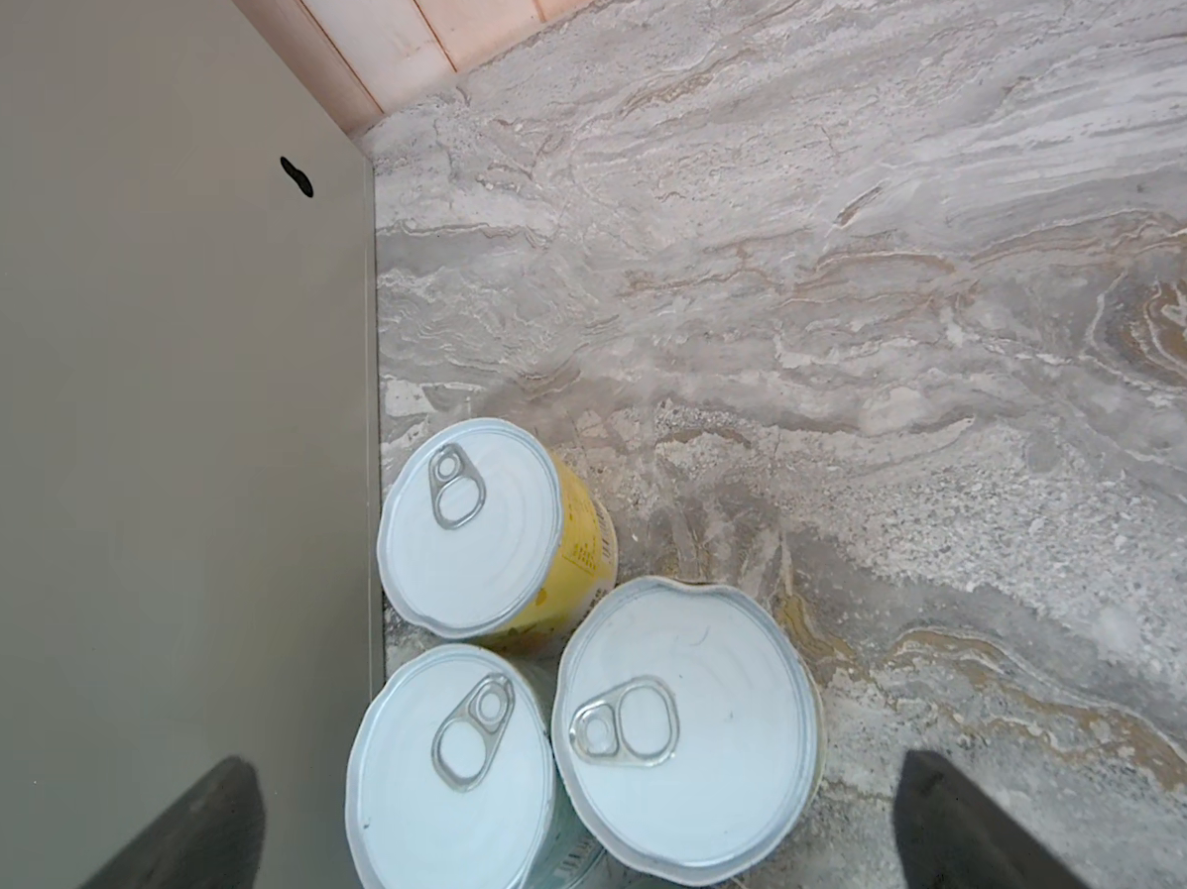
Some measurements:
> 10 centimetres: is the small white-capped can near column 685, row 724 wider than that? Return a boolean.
False
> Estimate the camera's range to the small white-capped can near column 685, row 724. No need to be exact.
19 centimetres.
